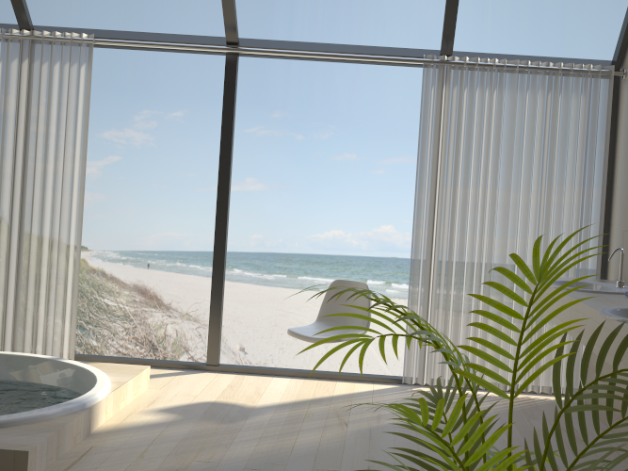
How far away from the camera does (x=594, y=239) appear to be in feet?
16.8

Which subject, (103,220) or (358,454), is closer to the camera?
(358,454)

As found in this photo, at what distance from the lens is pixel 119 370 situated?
15.7 ft

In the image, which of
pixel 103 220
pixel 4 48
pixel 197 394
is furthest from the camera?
pixel 103 220

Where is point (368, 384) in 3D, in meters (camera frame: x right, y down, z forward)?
(0.35, 0.95, 5.31)

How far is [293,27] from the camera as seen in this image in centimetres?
1550

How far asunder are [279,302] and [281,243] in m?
1.11

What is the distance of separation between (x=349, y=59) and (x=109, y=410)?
257 cm

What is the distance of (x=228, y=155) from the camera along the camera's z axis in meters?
5.40

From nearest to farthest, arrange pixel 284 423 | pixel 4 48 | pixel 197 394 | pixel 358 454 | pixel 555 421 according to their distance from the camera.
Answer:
1. pixel 555 421
2. pixel 358 454
3. pixel 284 423
4. pixel 197 394
5. pixel 4 48

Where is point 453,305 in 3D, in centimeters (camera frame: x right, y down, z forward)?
(88, 44, 524)

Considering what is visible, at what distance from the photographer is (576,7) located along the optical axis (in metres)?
14.6

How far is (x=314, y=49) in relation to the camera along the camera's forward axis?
531cm

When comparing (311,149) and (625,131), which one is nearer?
(625,131)

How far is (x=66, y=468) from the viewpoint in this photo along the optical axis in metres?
3.50

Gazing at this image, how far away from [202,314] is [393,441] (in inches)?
464

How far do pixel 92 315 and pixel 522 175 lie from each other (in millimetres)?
11339

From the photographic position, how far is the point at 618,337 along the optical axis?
3074 mm

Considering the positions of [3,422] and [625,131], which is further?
[625,131]

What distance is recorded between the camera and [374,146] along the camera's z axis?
51.0 feet

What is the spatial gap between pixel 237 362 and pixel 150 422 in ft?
38.2

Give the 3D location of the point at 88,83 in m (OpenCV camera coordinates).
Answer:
(-1.42, -0.97, 5.36)

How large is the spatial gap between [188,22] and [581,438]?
12.6 metres
